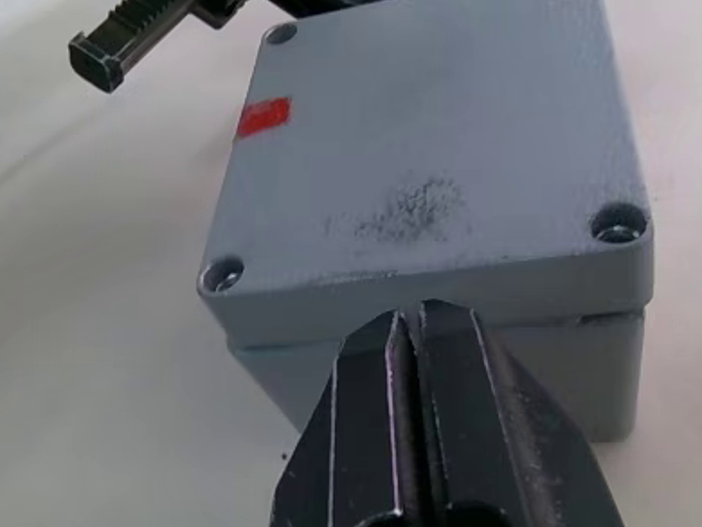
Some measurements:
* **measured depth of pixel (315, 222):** 0.114 m
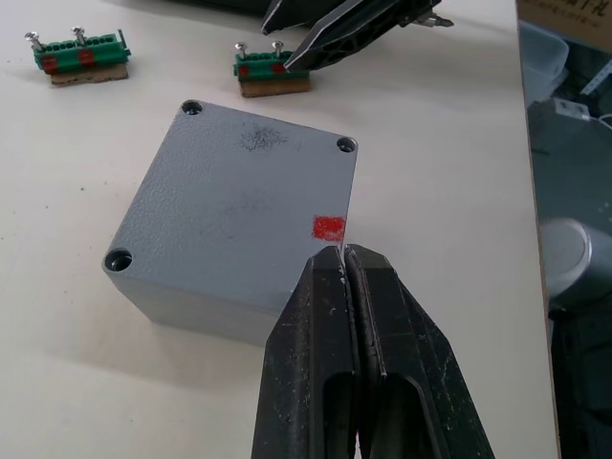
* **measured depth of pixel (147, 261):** 0.113 m
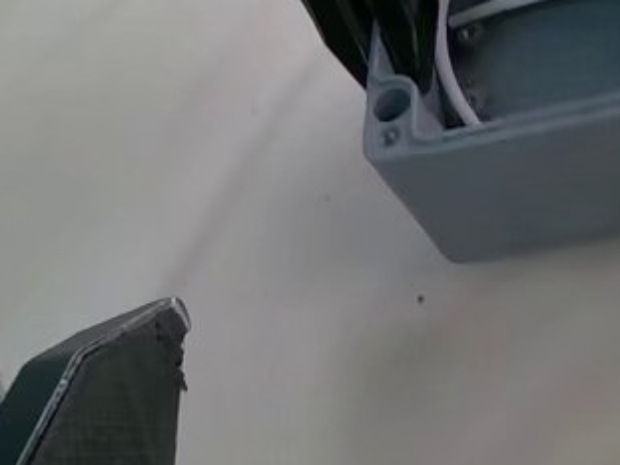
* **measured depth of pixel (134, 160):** 0.245 m
